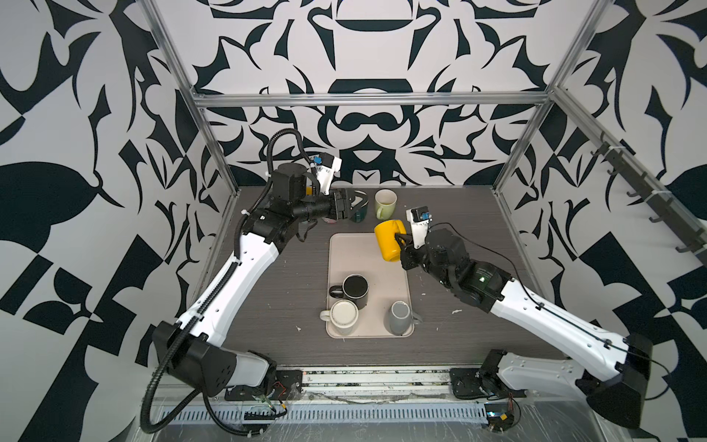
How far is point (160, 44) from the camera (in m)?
0.807
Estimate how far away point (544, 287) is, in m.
0.980
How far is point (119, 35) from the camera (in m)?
0.676
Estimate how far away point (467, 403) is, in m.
0.731
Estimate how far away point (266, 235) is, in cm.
49.6
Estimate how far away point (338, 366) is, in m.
0.795
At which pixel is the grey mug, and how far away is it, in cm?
(402, 317), 77.6 cm
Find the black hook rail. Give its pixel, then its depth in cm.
(668, 210), 55.8 cm
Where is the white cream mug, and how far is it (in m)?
(343, 314), 0.803 m
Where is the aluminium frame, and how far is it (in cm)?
(197, 100), 94.9 cm
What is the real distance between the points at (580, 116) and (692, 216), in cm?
37.8
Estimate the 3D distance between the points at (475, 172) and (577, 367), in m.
0.865
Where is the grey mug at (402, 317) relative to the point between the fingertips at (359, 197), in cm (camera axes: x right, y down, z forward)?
11.9, 32.8, 8.3
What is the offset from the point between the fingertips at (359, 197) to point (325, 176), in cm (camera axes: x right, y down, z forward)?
-7.9, -4.2, -6.3
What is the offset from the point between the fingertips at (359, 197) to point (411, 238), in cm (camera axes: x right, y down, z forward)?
11.8, 9.9, -5.4
